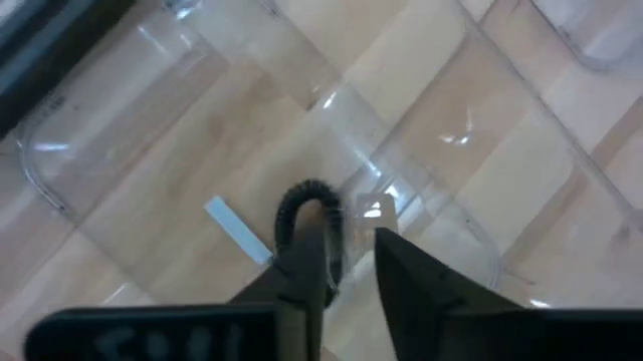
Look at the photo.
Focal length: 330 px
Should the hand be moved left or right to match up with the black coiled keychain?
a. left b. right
a. left

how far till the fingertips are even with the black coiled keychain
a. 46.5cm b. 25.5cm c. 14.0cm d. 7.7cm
d. 7.7cm

